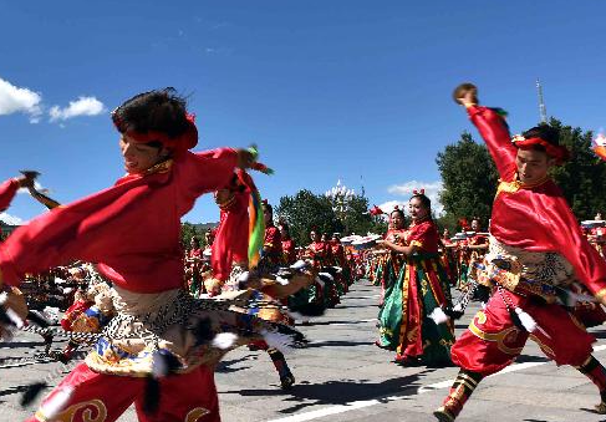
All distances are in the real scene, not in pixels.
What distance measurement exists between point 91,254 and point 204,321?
0.57 meters

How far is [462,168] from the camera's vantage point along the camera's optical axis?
5518cm

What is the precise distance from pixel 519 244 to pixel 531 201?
0.37 metres

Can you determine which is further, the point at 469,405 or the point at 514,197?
the point at 469,405

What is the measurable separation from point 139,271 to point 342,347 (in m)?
7.55

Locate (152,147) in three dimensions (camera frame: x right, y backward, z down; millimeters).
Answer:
(-671, -3054, -281)

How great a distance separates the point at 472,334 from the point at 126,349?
9.19 feet

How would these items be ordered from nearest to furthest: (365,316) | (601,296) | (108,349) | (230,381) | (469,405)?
(108,349) → (601,296) → (469,405) → (230,381) → (365,316)

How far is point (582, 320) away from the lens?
201 inches

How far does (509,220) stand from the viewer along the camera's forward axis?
4.82 meters

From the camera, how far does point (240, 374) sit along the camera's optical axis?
8.25 meters

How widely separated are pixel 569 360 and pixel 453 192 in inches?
2055

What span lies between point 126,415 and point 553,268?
145 inches

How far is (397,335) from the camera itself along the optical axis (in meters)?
8.66

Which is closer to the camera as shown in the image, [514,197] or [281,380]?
[514,197]

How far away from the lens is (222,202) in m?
6.11

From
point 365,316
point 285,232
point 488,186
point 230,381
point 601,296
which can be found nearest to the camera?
point 601,296

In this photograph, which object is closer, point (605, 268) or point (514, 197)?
point (605, 268)

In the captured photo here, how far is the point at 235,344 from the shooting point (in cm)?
298

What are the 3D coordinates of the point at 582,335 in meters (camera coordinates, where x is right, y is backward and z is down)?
(1.86, -4.85, 0.84)

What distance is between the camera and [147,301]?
9.80 feet

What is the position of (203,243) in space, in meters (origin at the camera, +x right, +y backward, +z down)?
(-3.19, -21.98, 1.04)

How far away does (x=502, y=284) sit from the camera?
494 centimetres
